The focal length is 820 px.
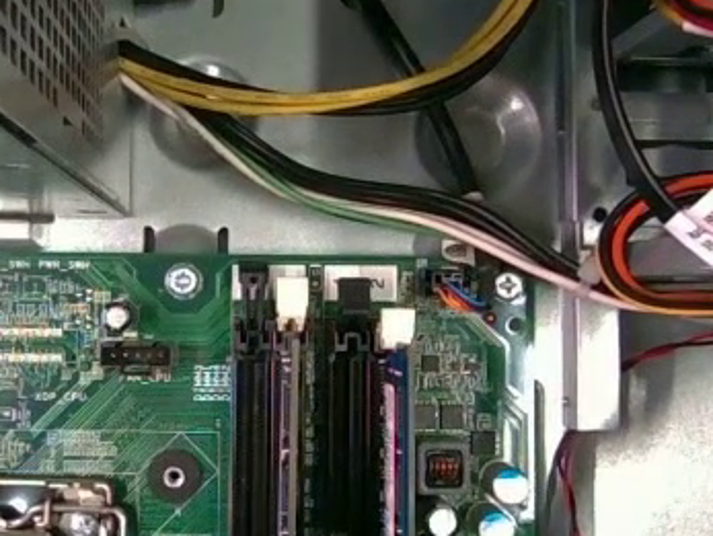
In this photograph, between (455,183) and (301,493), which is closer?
(301,493)

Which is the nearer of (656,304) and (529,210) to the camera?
(656,304)

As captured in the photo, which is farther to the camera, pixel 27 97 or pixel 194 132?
pixel 194 132

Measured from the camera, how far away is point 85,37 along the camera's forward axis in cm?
13.1

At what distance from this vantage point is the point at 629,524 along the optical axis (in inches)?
8.14

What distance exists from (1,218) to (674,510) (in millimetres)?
175

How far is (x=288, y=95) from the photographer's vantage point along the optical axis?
0.159 meters

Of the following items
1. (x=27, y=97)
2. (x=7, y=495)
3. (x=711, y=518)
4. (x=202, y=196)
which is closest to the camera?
(x=27, y=97)

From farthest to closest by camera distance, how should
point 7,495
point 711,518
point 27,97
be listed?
point 711,518 → point 7,495 → point 27,97

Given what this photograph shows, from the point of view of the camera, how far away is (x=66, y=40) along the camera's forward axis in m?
0.118

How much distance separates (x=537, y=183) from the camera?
0.200 metres

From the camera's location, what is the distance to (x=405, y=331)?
16.7cm

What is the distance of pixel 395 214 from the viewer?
0.606 ft

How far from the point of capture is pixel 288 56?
0.194m

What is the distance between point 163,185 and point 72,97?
0.222 feet

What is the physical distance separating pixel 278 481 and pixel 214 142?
0.238 feet

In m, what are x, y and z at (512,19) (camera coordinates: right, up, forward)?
(0.028, 0.045, 0.152)

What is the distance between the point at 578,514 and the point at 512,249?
0.225 ft

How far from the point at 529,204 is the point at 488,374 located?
4.2 centimetres

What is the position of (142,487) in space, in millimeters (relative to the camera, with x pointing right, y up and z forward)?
(-47, -49, 175)

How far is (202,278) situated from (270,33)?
0.203 feet

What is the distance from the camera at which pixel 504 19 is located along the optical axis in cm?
15.2

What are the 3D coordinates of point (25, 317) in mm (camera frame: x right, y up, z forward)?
(-74, -11, 174)
